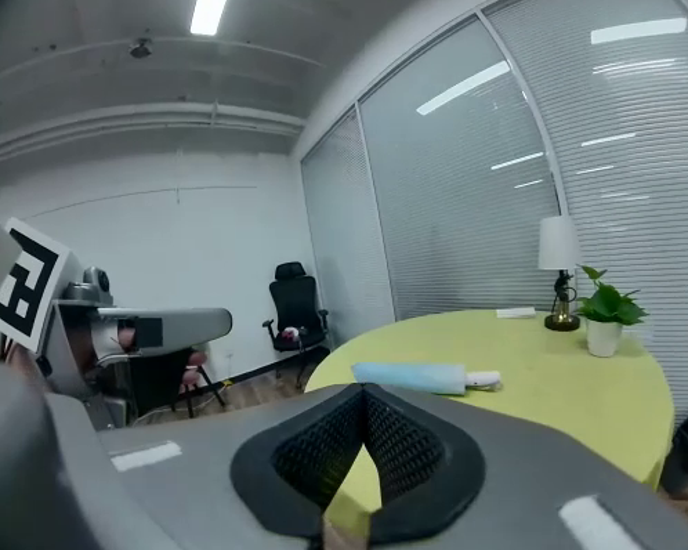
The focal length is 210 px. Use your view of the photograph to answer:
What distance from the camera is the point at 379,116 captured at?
128.7cm

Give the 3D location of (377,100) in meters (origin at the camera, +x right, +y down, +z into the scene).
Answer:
(0.222, -1.290, 1.261)

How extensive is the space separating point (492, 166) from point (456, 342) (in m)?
0.84

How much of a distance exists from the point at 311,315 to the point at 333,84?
240.2 centimetres

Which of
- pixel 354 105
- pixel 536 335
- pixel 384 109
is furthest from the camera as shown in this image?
pixel 354 105

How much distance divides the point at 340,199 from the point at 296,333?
1349 millimetres

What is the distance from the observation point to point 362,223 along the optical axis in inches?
63.89

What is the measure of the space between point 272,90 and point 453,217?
113.89 inches

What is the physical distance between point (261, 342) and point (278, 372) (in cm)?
38.4

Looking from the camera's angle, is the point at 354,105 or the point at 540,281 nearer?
the point at 540,281

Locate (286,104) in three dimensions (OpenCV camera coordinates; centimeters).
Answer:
(-80.5, -225.2, 230.1)

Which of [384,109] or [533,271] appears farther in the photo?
[384,109]

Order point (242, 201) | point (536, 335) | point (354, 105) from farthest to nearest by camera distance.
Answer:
point (242, 201) > point (354, 105) > point (536, 335)

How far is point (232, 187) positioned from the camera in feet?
7.06

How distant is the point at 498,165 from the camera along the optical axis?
2.521 ft

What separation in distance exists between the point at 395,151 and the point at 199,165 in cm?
213.2

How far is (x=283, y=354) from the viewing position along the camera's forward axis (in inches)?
91.88

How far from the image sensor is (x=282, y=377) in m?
2.04

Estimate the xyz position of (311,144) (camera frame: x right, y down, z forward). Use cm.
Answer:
(-36.5, -138.2, 201.2)

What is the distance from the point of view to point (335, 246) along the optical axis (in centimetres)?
199.8

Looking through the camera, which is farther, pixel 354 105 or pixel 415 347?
pixel 354 105

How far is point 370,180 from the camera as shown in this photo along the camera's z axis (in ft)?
4.79

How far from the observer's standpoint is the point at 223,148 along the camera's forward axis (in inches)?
82.48
